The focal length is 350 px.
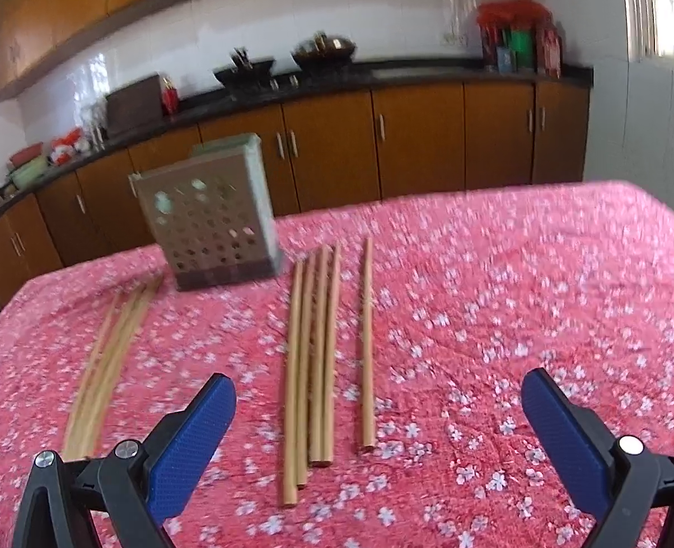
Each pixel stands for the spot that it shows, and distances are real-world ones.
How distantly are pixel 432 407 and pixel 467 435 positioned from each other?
31 millimetres

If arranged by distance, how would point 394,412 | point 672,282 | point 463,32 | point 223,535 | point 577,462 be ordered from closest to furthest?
1. point 577,462
2. point 223,535
3. point 394,412
4. point 672,282
5. point 463,32

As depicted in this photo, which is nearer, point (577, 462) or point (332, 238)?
point (577, 462)

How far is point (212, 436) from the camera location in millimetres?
93

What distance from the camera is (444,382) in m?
0.220

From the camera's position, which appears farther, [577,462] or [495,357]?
[495,357]

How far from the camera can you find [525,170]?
4.910ft

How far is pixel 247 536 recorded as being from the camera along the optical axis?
0.493 ft

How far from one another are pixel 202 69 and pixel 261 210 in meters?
1.863

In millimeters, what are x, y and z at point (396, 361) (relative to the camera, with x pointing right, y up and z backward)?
(42, -64, -245)

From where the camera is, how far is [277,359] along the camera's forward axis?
26.6 centimetres

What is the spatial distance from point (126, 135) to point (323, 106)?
41.94 inches

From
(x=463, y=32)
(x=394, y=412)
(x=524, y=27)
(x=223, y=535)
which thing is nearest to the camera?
(x=223, y=535)

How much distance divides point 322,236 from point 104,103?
6.943 feet

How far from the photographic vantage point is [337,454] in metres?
0.191

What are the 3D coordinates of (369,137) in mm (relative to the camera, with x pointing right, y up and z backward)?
(130, 587, -1399)

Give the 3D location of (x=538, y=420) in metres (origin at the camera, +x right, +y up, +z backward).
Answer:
(0.060, -0.045, -0.085)

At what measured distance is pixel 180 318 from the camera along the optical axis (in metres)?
0.328

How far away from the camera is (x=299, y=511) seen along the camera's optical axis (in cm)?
16.3

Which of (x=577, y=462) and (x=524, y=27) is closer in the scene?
(x=577, y=462)

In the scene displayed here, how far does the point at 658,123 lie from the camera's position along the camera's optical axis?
0.871 meters

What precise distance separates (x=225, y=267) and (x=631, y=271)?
0.444 metres

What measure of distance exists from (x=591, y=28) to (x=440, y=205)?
1.698 meters
